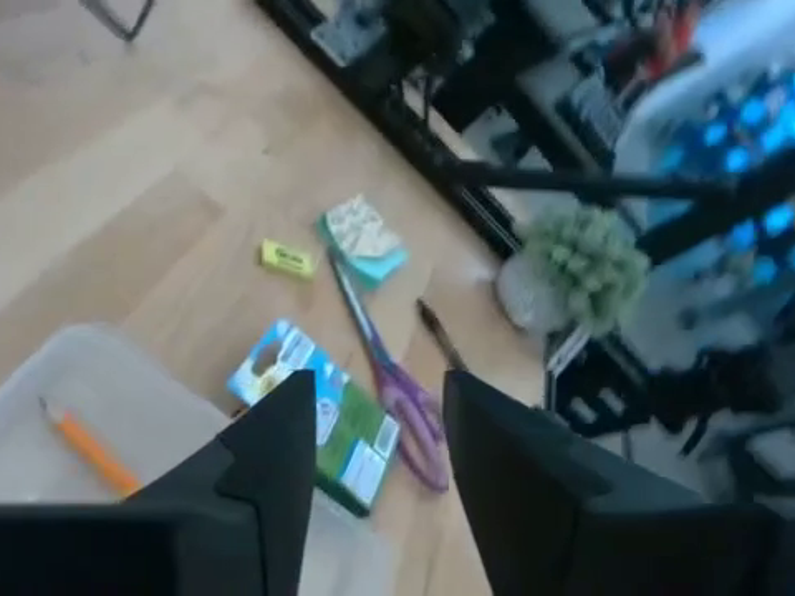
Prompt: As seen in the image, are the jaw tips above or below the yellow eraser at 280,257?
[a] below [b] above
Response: [a]

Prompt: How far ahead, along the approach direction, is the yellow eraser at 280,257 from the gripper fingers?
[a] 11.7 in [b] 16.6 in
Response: [a]

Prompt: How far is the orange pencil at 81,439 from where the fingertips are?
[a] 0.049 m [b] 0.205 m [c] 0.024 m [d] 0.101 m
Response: [b]

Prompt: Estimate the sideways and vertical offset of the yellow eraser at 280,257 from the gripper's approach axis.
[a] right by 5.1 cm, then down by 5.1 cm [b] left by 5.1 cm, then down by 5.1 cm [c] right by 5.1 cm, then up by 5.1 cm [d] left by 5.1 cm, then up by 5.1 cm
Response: [b]

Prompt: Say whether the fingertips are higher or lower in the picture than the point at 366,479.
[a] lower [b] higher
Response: [b]

